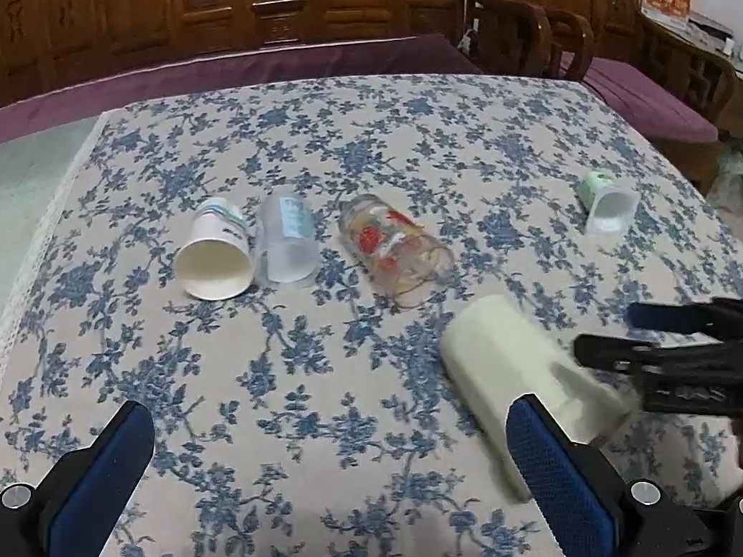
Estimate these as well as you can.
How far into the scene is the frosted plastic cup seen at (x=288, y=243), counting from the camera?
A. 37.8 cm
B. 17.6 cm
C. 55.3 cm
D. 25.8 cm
A.

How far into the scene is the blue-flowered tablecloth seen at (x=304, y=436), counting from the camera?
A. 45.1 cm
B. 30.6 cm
B.

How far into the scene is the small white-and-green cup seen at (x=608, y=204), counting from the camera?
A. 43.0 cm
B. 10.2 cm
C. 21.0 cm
A.

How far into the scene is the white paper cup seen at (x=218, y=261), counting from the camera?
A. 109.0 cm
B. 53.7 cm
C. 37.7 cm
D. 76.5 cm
C.

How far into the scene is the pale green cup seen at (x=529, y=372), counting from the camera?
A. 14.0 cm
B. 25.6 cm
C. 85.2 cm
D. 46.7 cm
B.

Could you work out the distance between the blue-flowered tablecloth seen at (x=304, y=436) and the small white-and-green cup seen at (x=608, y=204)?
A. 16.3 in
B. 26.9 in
A.

